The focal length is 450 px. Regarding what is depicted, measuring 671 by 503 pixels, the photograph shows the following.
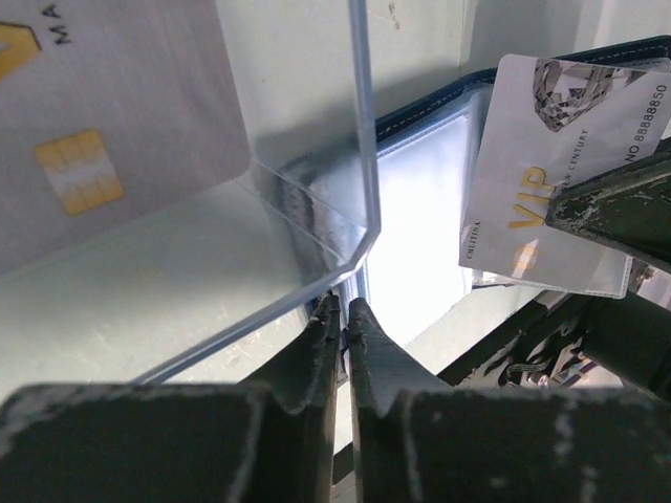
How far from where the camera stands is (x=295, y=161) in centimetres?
12.6

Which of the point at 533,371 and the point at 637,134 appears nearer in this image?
the point at 637,134

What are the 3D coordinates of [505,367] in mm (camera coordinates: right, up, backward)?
(115, -78, -300)

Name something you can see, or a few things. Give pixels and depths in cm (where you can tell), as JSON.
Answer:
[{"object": "gold chip", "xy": [80, 172], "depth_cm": 6.6}, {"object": "clear plastic box", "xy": [173, 262]}, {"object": "white credit card", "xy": [556, 158], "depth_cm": 15.2}]

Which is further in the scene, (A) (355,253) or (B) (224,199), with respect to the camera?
(A) (355,253)

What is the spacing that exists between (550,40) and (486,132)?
58mm

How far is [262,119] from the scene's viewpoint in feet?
0.376

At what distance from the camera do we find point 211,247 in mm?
122

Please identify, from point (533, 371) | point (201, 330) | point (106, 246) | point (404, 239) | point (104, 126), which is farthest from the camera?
point (533, 371)

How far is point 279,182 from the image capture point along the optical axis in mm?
125

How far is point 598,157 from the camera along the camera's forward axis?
0.484 feet

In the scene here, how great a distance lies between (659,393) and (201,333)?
30.5cm

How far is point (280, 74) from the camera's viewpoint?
4.41 inches

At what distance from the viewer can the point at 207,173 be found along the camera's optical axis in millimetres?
79

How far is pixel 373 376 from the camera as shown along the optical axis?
0.083 meters

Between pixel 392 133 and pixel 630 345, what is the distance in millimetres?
278

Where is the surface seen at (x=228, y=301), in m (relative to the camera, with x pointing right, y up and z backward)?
(-0.031, -0.015, -0.133)
